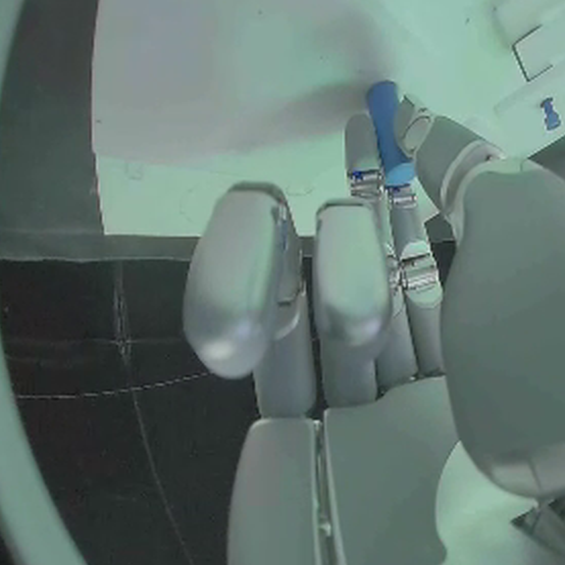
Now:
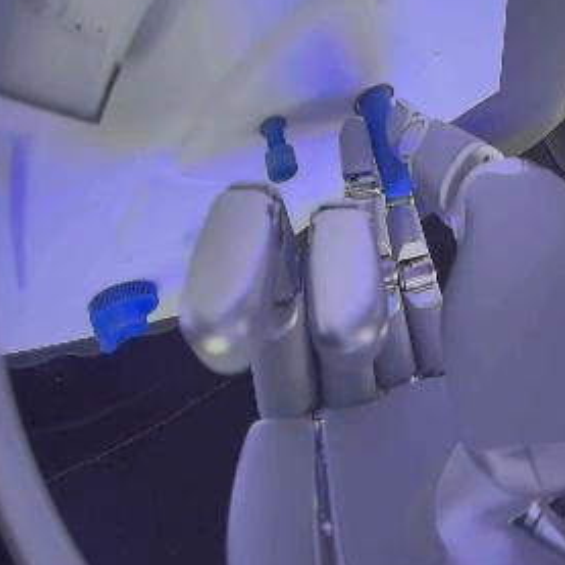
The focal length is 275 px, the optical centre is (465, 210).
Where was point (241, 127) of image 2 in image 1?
[534, 98]
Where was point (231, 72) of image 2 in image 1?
[549, 73]
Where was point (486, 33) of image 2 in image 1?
out of view
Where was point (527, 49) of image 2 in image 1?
out of view
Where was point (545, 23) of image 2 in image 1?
out of view
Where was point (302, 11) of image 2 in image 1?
out of view
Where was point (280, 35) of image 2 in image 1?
out of view
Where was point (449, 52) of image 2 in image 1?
out of view
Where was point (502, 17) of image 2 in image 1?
out of view
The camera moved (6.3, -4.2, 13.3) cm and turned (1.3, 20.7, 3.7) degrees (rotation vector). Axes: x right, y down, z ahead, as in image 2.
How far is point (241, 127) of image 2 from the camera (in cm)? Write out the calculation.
Match in image 1: (534, 98)
Lens distortion: too large to triangulate
Depth ≈ 8.8 cm
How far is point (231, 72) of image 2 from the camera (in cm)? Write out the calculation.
Match in image 1: (549, 73)
Lens distortion: too large to triangulate
Depth ≈ 6.6 cm
